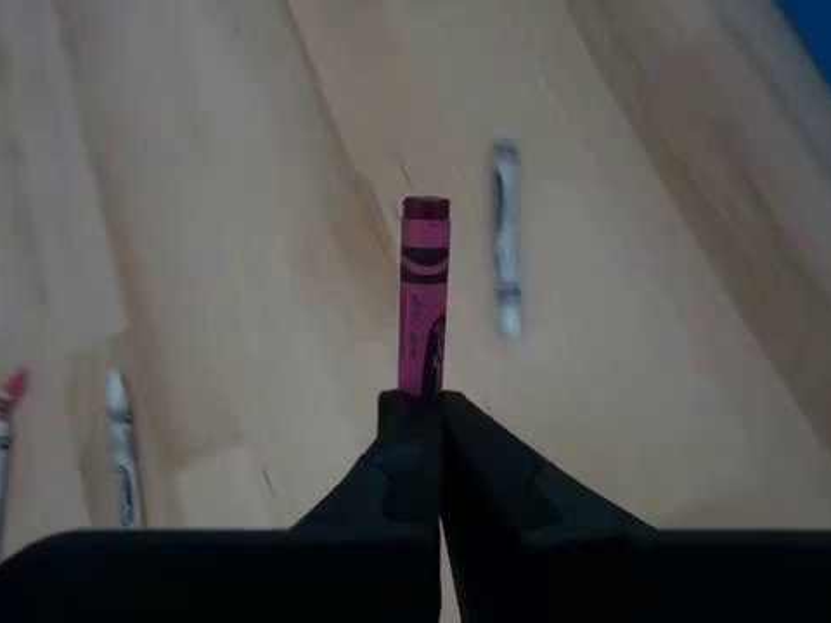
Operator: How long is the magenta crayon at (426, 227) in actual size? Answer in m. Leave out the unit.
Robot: 0.035
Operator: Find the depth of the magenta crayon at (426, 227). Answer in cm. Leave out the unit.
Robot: 9.6
